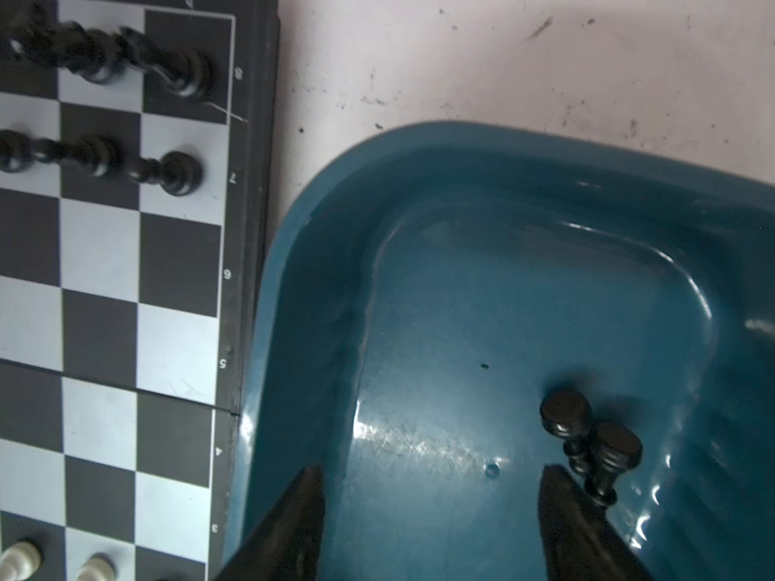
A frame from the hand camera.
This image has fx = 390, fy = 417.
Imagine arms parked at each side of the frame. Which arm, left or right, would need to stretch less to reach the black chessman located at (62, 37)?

Left

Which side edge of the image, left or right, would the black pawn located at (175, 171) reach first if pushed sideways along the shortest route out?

Left

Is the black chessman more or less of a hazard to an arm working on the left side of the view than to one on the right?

More

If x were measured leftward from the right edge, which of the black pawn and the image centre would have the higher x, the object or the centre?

The object

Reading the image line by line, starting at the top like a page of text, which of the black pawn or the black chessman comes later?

The black pawn

